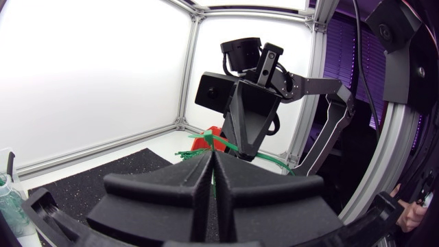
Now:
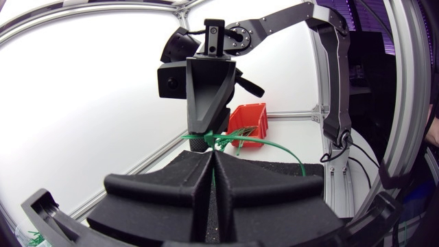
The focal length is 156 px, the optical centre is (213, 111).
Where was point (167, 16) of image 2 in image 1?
[184, 15]
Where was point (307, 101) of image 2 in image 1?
[278, 147]
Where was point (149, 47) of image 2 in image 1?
[154, 37]
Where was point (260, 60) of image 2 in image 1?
hidden
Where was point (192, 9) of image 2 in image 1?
[208, 18]
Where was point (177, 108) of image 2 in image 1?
[155, 104]
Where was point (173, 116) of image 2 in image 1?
[148, 112]
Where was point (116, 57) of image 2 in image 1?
[120, 33]
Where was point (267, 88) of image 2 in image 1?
hidden
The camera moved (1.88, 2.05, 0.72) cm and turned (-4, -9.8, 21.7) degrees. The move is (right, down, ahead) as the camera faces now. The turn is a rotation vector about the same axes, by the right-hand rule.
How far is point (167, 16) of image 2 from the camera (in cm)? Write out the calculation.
Same point in image 1: (184, 15)
Lens distortion: too large to triangulate
Depth by eye ≈ 78.6 cm
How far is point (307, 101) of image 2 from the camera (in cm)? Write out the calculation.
Same point in image 1: (278, 147)
Lens distortion: too large to triangulate
Depth by eye ≈ 69.5 cm
